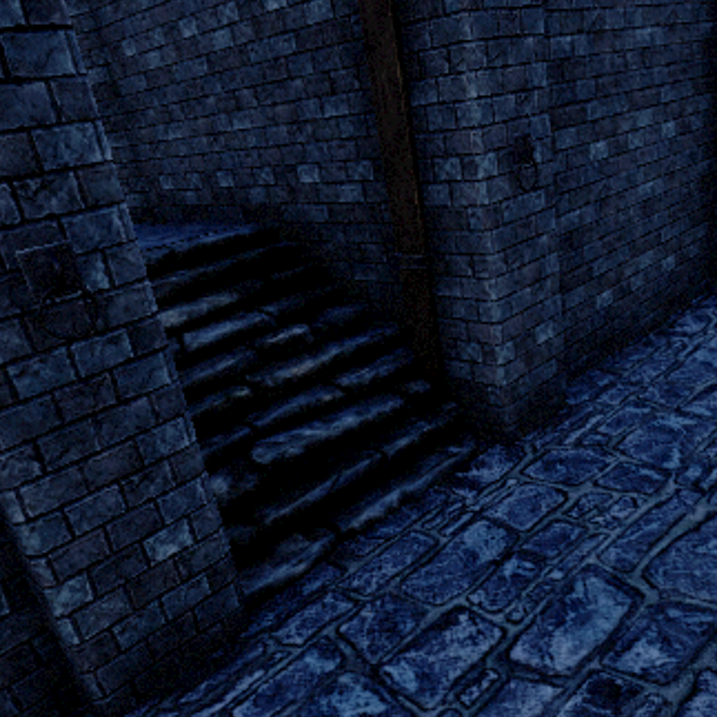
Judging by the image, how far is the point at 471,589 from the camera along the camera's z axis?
4380mm

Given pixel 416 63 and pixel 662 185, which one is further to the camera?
pixel 662 185

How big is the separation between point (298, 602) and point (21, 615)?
160 centimetres

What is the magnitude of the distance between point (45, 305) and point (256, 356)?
2.95 meters

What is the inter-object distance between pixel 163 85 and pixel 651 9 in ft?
17.4

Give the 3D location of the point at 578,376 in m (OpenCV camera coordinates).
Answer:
(2.33, 0.20, 7.27)

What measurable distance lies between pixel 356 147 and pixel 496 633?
4393 mm

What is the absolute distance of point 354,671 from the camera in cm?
391

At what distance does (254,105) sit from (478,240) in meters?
3.11

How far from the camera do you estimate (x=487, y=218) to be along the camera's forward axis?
5490 millimetres

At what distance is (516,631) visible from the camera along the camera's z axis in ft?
12.9

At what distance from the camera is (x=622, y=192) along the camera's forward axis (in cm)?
734

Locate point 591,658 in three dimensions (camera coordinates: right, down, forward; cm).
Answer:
(128, 164, 364)

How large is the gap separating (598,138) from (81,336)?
5359 millimetres

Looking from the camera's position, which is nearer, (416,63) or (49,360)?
(49,360)

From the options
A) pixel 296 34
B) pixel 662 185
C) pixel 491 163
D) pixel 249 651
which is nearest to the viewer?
pixel 249 651

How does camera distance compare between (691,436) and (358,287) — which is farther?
(358,287)

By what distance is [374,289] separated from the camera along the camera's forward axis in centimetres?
702

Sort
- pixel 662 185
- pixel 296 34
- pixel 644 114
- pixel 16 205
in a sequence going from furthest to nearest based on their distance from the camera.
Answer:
1. pixel 662 185
2. pixel 644 114
3. pixel 296 34
4. pixel 16 205

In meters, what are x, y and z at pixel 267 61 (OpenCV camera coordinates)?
(-0.80, -2.76, 7.05)

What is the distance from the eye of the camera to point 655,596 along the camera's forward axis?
398 cm

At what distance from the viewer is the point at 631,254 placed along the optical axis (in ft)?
25.1

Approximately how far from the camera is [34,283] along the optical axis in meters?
3.40
